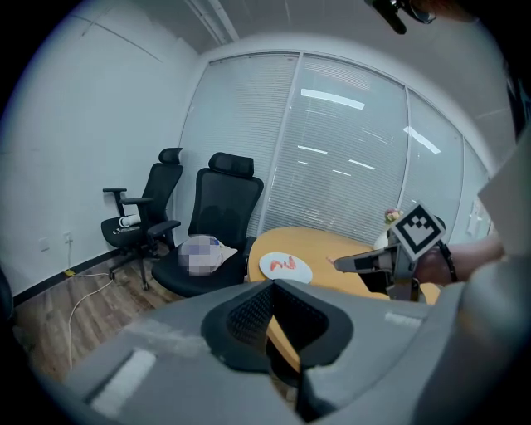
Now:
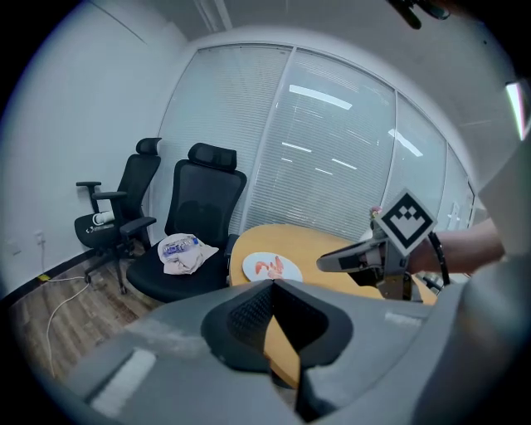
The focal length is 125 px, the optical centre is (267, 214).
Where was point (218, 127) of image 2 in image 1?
[235, 135]
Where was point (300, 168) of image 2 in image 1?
[315, 170]
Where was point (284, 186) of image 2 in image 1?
[300, 189]
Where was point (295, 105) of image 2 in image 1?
[308, 108]
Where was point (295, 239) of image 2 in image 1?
[310, 241]
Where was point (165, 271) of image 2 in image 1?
[187, 270]
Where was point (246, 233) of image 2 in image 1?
[262, 235]
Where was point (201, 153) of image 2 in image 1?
[220, 162]
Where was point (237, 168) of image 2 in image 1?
[255, 175]
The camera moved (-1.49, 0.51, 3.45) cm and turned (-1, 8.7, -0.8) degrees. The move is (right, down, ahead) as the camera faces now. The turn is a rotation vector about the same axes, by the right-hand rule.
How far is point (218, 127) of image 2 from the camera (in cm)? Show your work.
Match in image 1: (235, 135)
Lens distortion: too large to triangulate
Estimated depth ≈ 81.4 cm
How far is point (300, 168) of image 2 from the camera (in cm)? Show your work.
Match in image 1: (315, 170)
Lens distortion: small
Corrected for the turn = (315, 170) rotated by (1, -8.7, 0.8) degrees = (295, 170)
Parallax in x = 295 - 300 = -5 px, too small to triangulate
Estimated depth ≈ 85.4 cm
